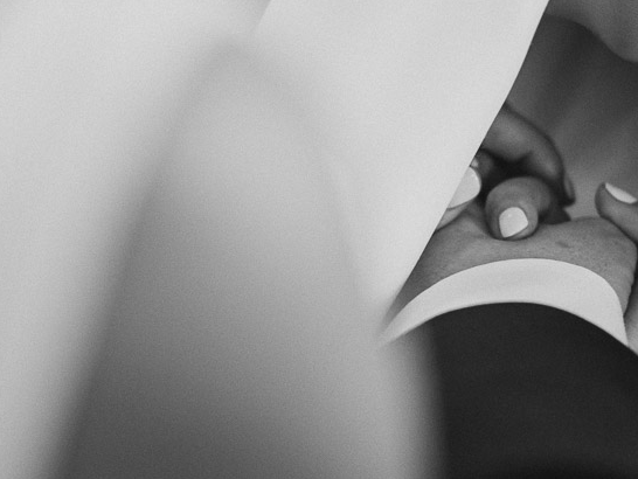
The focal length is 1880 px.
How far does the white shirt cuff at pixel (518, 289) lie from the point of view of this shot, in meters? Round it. It's 0.77 m away.
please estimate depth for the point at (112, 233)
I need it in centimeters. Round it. The point at (112, 233) sits about 43 cm away.
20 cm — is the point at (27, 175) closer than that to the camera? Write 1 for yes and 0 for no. 0
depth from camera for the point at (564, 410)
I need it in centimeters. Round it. The camera is 68 cm from the point at (564, 410).
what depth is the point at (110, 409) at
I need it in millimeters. Roughly 433 mm from the viewpoint.
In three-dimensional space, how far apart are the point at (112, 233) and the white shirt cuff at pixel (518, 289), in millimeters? Roughly 361 mm in a straight line.
